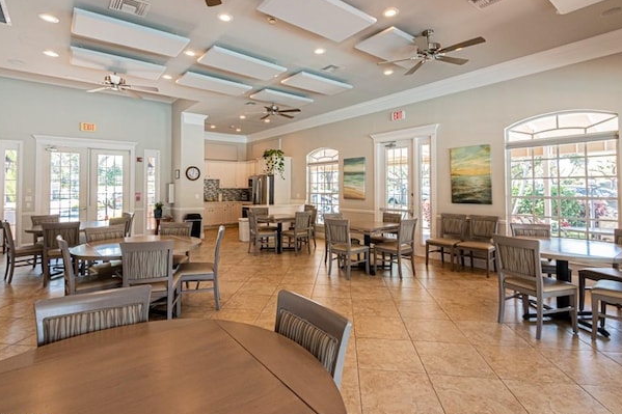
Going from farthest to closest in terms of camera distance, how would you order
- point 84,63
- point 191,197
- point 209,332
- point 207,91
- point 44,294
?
point 191,197
point 207,91
point 84,63
point 44,294
point 209,332

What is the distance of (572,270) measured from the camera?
4.83m

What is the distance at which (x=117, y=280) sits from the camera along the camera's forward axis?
10.7ft

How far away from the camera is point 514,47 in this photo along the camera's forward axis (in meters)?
4.68

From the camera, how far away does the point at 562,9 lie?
132 inches

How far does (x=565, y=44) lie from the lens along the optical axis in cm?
457

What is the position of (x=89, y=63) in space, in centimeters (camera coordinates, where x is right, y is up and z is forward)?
(-338, 219, 506)

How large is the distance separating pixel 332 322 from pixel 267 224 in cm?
711

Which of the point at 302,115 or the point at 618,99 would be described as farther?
the point at 302,115

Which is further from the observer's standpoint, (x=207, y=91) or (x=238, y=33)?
(x=207, y=91)

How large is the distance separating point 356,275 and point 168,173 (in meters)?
6.21

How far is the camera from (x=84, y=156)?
7811 mm

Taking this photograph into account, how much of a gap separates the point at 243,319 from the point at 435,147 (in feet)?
15.9

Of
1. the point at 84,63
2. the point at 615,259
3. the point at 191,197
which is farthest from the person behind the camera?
the point at 191,197

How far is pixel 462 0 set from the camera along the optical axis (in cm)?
356

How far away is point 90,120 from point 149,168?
5.38ft

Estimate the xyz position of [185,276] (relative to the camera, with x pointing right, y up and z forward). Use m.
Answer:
(-1.33, -0.74, 3.48)

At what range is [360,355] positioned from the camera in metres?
2.72

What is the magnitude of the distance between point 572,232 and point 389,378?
4278 mm

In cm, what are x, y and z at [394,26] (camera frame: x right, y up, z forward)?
(103, 224, 411)

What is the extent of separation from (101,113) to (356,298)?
760 cm

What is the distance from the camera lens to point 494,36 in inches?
173

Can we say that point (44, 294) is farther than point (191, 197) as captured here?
No
